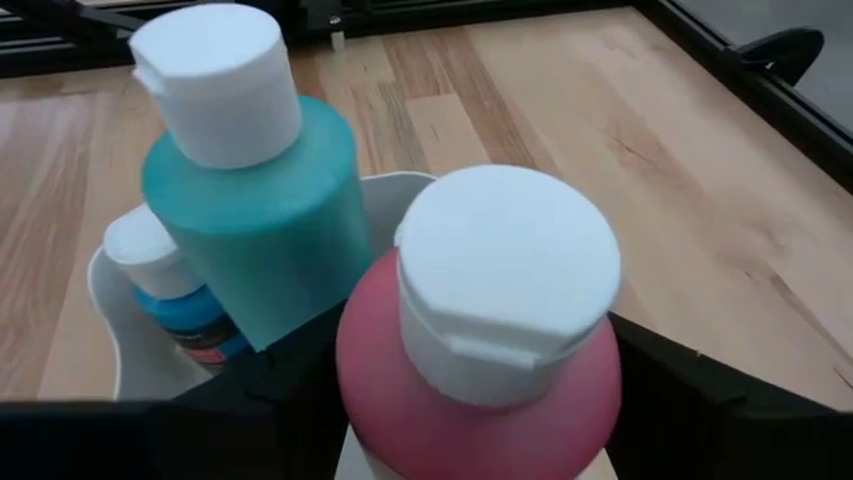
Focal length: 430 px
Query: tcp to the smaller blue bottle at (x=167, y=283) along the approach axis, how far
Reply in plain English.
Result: 2.9 cm more.
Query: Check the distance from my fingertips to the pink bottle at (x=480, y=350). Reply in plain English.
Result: Close to 5.2 cm.
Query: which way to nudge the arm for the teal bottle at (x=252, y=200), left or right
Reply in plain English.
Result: Pretty sure it's left.
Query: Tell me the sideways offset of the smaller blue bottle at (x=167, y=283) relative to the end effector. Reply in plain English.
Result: From here, 9.5 cm left.
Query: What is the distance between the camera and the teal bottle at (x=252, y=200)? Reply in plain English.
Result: About 9.5 cm from the camera.
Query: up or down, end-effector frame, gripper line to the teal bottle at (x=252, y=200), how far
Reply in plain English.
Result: A correction of 3.1 cm up.
